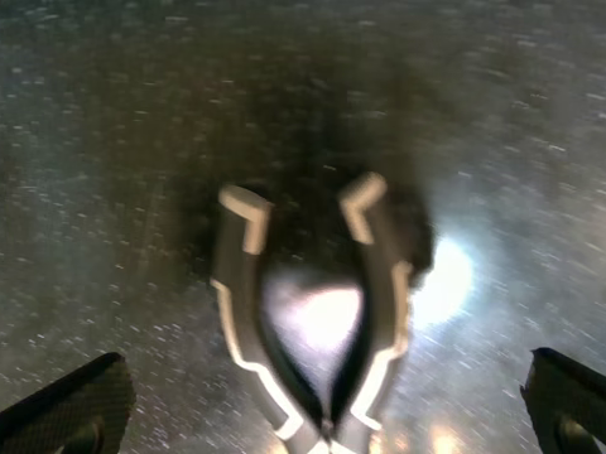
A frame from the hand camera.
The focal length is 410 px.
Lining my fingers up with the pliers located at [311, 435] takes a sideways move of 0.3cm to the left.
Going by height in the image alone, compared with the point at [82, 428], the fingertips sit higher.
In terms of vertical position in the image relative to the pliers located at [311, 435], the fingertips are further up.
